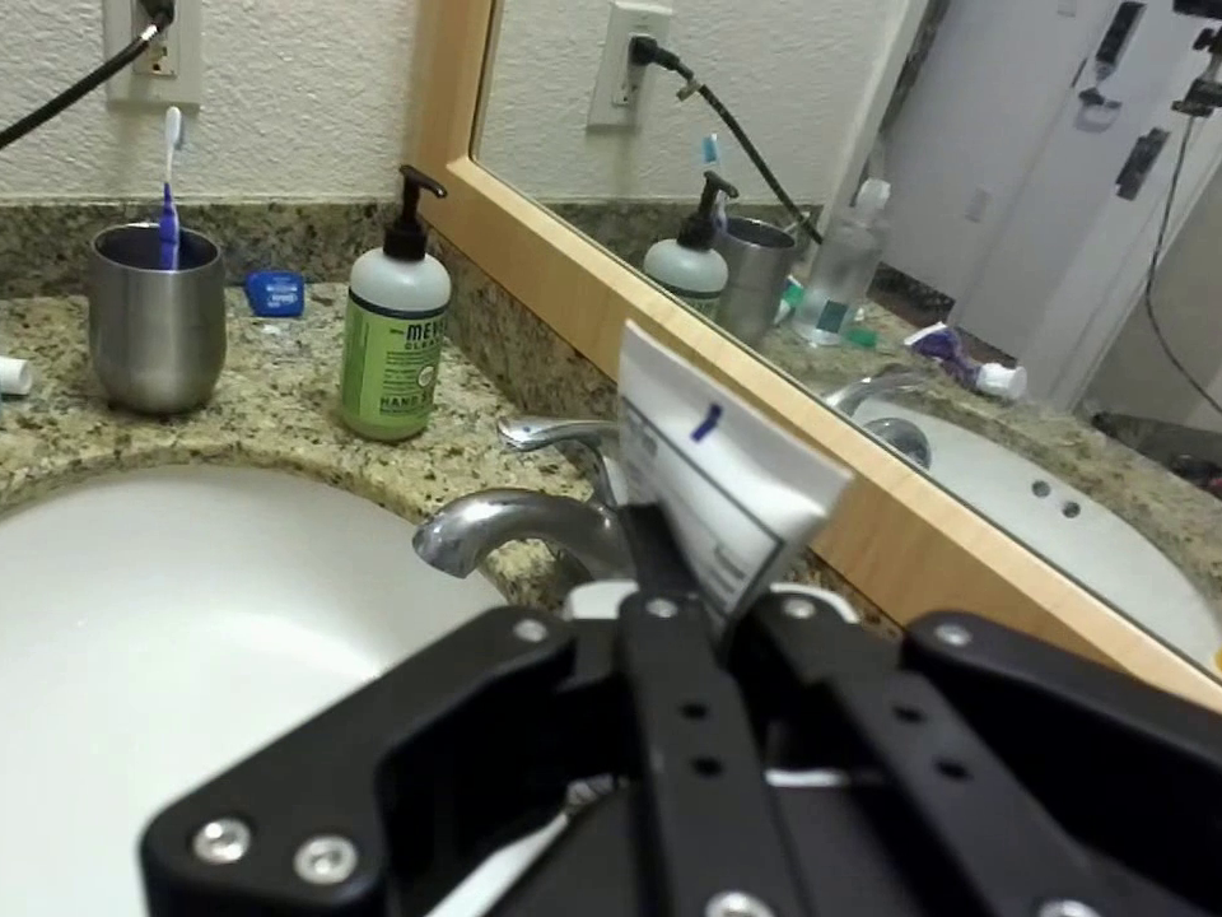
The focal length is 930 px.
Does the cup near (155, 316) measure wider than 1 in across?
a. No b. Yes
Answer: b
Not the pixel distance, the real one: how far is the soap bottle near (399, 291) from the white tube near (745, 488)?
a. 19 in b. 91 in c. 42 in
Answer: a
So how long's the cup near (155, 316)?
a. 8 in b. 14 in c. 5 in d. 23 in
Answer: c
